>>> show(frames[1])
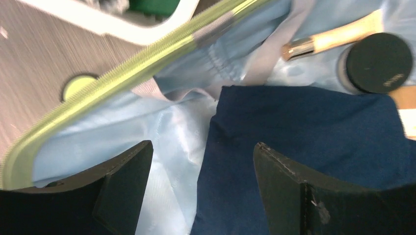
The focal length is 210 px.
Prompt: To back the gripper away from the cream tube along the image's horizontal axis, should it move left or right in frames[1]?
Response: left

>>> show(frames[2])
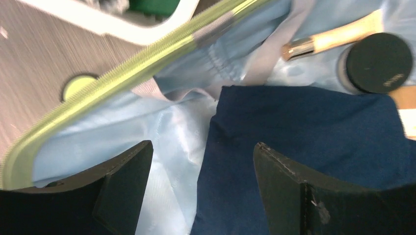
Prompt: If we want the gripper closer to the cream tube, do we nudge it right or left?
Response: right

